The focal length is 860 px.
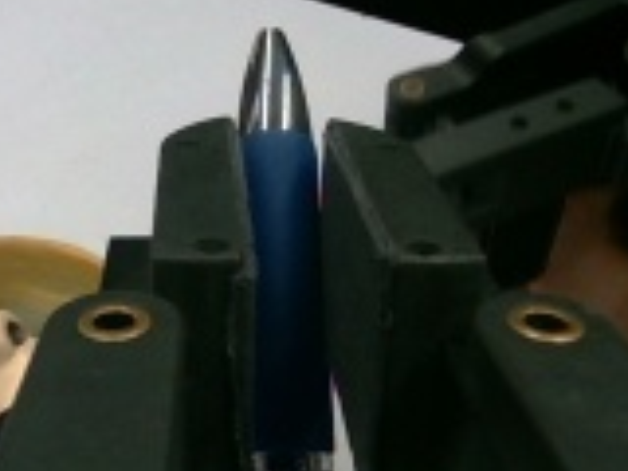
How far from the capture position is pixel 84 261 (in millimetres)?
198

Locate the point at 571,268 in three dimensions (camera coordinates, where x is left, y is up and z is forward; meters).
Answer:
(-0.057, -0.007, 0.198)

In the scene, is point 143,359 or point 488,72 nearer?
point 143,359

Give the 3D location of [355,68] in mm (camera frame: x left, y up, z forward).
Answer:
(-21, 90, 466)

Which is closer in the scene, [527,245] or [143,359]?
[143,359]

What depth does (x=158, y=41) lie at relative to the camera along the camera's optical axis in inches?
18.21

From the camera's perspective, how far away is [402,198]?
8.4cm

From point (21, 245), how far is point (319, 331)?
12.4 cm

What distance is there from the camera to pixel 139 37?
46.2cm

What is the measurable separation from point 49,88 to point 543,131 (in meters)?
0.304

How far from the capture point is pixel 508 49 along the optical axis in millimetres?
176

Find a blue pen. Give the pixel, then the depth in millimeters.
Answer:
[288,355], 94 millimeters

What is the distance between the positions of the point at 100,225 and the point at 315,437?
10.07 inches

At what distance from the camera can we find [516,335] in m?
0.069

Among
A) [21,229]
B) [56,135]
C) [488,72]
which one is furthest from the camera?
[56,135]

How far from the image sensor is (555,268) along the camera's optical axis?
0.656 ft

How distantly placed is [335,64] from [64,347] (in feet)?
1.363

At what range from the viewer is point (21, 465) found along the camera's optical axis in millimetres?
53
